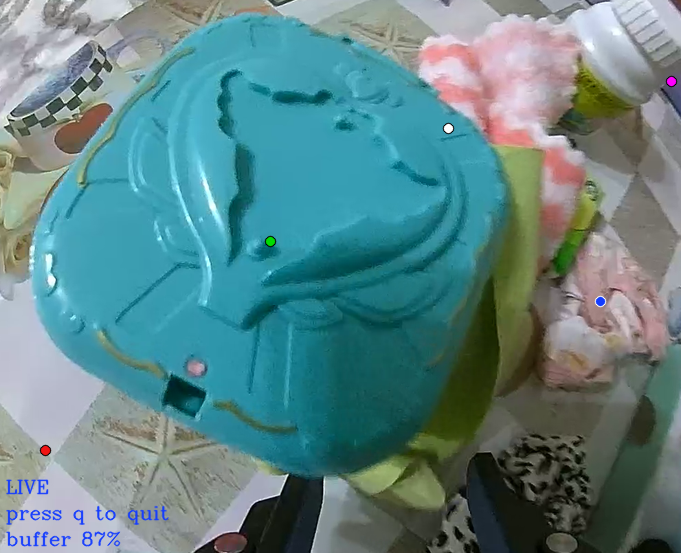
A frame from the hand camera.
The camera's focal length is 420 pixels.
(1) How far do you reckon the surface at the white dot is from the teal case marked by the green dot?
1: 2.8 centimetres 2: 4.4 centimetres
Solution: 2
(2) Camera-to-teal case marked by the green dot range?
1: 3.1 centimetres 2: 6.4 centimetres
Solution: 2
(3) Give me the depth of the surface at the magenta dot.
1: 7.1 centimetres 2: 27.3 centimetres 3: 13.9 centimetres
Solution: 2
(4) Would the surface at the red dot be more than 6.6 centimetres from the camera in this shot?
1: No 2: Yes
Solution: 2
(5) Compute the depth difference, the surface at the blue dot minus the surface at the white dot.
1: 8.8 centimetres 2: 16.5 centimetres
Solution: 1
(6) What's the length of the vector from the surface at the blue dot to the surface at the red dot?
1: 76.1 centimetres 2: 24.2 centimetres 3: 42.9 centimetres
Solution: 2
